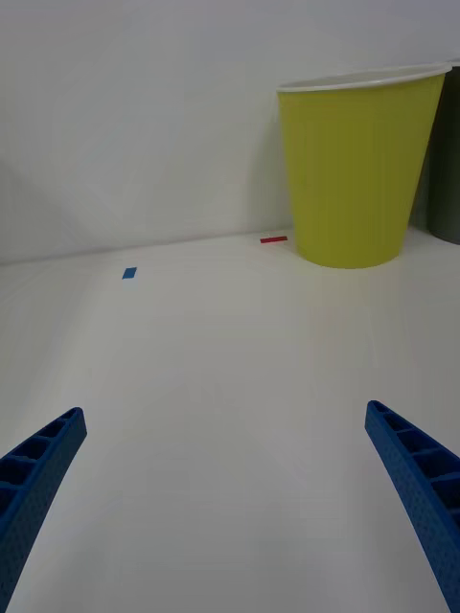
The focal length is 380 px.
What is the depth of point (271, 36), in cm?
52.7
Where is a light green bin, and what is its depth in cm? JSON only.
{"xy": [358, 168], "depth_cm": 44.3}
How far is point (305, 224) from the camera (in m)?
0.53
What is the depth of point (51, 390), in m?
0.39
